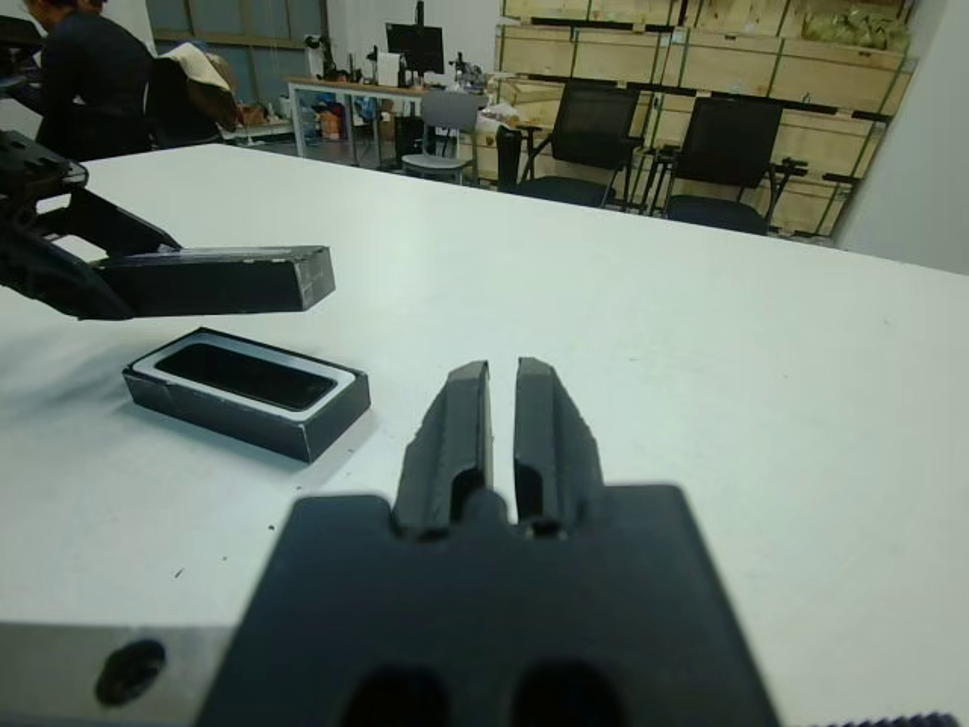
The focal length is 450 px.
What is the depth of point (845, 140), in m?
2.318
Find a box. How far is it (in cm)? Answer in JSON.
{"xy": [277, 400], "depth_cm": 21.0}
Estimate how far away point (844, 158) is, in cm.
235.3
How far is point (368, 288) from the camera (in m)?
0.376
